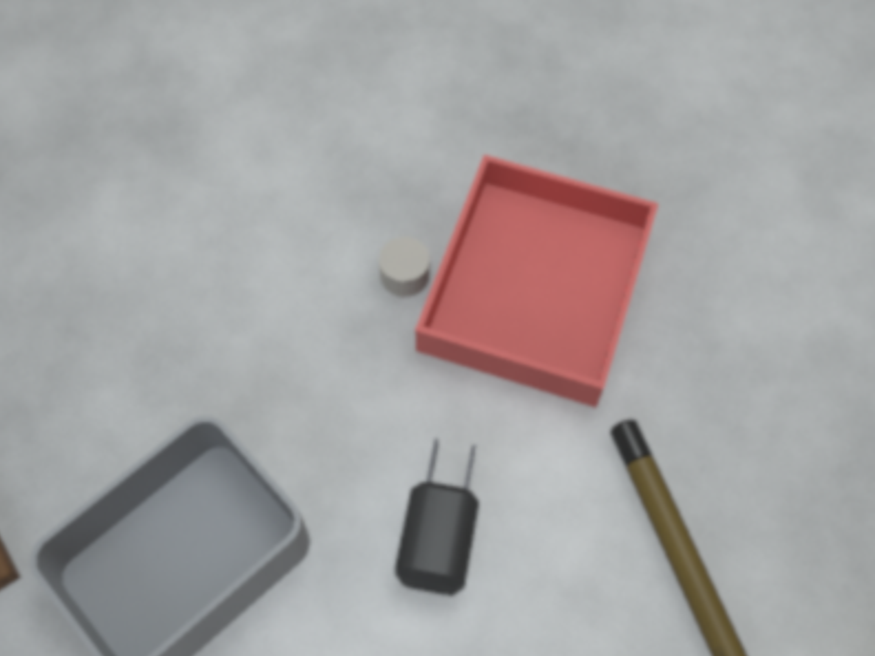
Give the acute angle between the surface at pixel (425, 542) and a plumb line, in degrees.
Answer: 87 deg
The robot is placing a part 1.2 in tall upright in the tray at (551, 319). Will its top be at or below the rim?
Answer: no
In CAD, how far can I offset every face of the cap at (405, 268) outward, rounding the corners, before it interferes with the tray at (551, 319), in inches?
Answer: 0.2 in
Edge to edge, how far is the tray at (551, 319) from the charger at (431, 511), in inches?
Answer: 1.2 in
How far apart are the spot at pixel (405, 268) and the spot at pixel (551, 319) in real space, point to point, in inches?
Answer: 2.2 in
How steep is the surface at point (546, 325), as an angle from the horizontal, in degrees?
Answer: 0 deg
